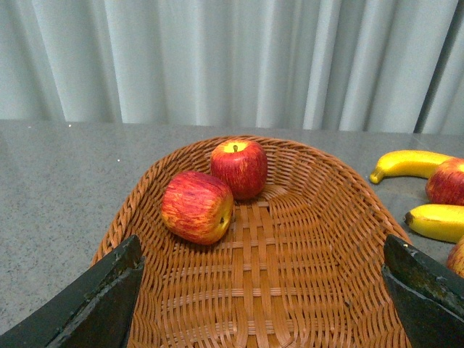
From where the picture was taken, the apple at pixel (197, 206) is about 10.2 inches away.
The span of the apple at pixel (197, 206) from edge to edge is 2.7 inches.
The wicker basket at pixel (291, 278) appears at a camera distance of 10.3 inches.
The vector from the apple at pixel (197, 206) to the wicker basket at pixel (291, 278) has a length of 4.2 inches.
As far as I can tell, the banana at pixel (419, 163) is 17.1 inches from the camera.
